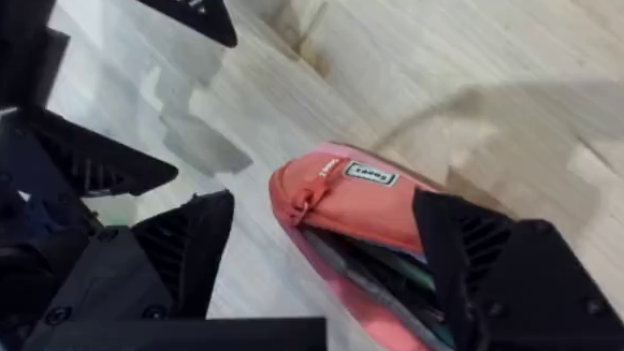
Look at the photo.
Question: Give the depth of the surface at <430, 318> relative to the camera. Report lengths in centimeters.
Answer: roughly 22 centimeters

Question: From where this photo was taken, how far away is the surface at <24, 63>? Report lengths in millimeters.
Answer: roughly 235 millimeters

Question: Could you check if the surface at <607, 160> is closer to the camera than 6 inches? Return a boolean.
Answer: false

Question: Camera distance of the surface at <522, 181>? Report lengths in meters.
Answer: roughly 0.27 meters

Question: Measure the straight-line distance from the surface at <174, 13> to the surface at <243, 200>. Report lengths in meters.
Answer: roughly 0.18 meters

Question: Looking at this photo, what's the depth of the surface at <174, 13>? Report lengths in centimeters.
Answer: roughly 23 centimeters

